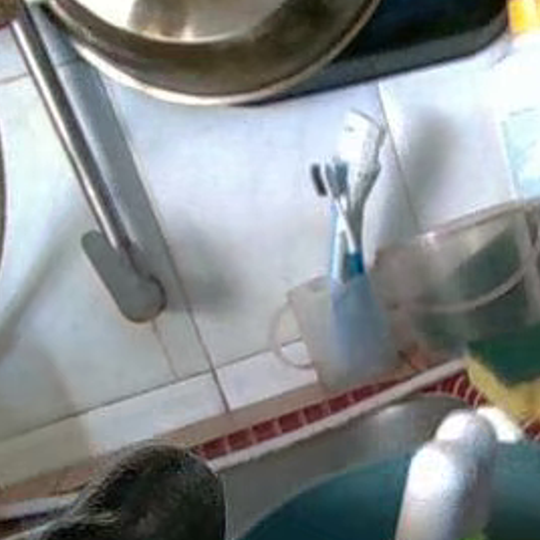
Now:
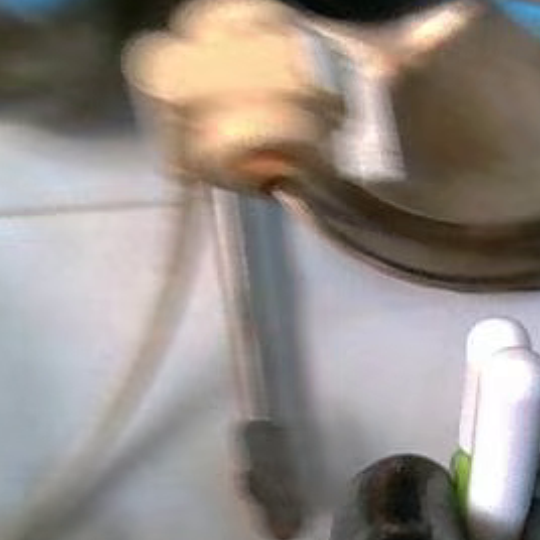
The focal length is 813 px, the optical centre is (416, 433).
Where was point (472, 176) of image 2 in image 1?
[206, 1]
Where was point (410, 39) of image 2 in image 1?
out of view
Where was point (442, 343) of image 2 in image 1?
[249, 155]
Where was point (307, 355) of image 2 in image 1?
[142, 183]
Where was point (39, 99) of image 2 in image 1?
out of view
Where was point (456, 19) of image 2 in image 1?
out of view
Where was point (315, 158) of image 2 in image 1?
out of view
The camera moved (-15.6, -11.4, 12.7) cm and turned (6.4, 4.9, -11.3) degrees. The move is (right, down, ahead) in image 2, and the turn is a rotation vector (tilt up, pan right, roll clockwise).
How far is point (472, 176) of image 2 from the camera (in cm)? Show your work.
In image 1: (206, 1)
Lens distortion: small
Corrected for the turn = (206, 1) rotated by (-6.4, -4.9, 11.3) degrees = (222, 66)
Parallax in x = 222 − 472 = -250 px
Pixels from centre = 222 − 416 = -194 px
Depth = (focal length × move right − pixels from centre × move ahead) / parallax = (813 × (-15.6) − (-194) × 12.7) / (-250) = (-12682.8 − (-2463.8)) / (-250) = -10219 / (-250) = 40.9 cm
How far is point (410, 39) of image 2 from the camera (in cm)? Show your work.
In image 1: out of view, so can't triangulate
Depth by eye ≈ 39.2 cm
